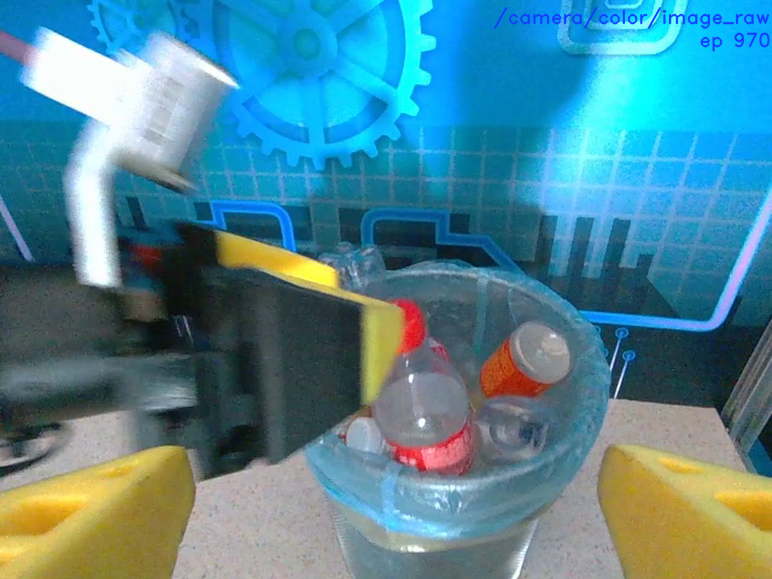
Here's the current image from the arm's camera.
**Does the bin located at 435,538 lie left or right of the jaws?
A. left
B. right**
B.

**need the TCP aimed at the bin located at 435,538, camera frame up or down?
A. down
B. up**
A.

